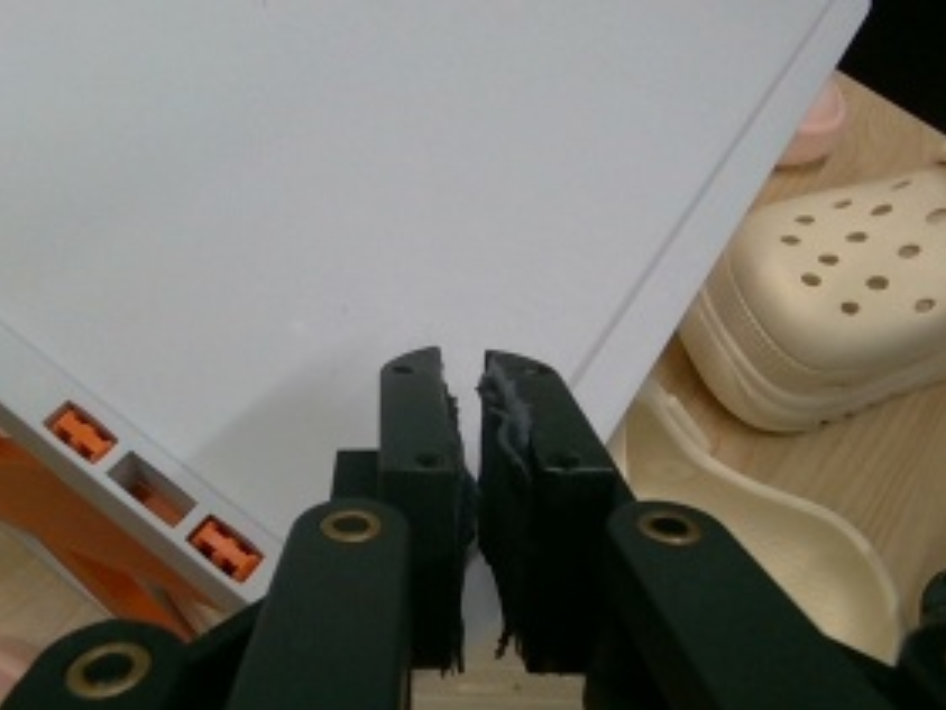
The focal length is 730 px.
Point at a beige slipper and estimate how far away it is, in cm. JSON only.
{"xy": [914, 277], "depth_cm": 30.5}
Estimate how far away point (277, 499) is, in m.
0.107
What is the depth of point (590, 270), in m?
0.138
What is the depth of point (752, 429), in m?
0.339
